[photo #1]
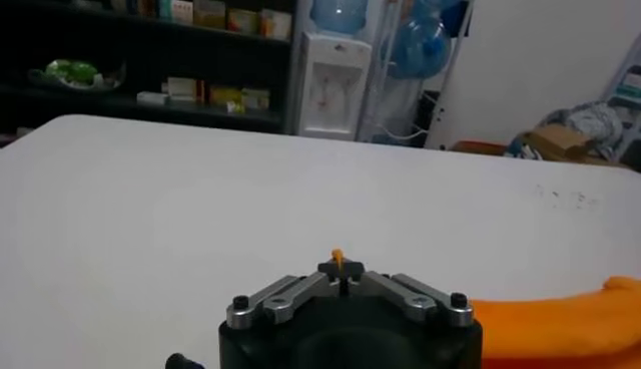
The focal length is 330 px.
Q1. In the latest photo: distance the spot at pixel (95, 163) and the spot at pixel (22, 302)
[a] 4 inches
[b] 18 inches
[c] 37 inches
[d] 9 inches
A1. [d] 9 inches

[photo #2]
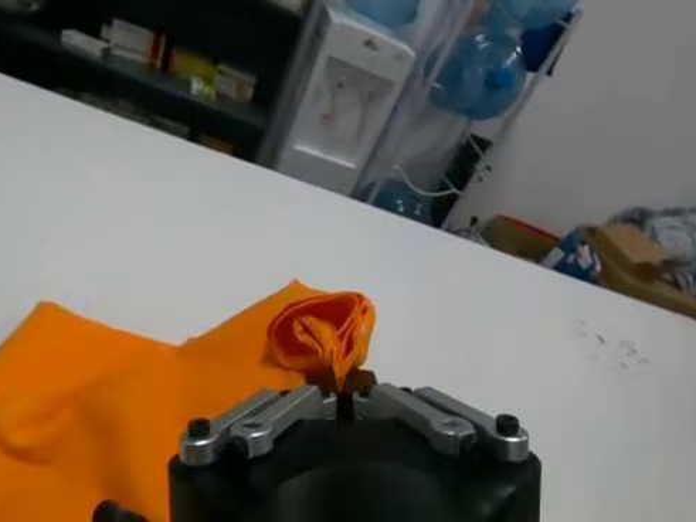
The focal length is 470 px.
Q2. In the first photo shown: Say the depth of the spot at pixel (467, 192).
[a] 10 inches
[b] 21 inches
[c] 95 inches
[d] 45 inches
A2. [b] 21 inches

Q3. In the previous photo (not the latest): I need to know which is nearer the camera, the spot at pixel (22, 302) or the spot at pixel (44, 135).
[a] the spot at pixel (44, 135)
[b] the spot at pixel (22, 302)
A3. [b] the spot at pixel (22, 302)

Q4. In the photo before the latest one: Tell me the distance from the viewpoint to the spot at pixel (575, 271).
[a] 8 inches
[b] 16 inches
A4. [b] 16 inches

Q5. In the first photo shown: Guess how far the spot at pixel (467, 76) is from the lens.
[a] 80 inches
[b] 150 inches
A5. [a] 80 inches

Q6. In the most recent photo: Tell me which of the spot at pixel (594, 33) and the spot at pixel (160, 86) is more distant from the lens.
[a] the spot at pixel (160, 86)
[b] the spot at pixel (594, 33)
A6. [b] the spot at pixel (594, 33)

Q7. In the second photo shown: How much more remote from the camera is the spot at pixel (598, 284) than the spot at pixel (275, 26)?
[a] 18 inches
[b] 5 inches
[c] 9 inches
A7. [a] 18 inches

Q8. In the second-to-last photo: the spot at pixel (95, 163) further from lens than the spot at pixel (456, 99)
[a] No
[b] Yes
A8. [a] No

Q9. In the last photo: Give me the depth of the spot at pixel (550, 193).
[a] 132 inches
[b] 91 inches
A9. [b] 91 inches

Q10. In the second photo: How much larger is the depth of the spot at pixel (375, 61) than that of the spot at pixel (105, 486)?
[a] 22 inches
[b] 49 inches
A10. [b] 49 inches

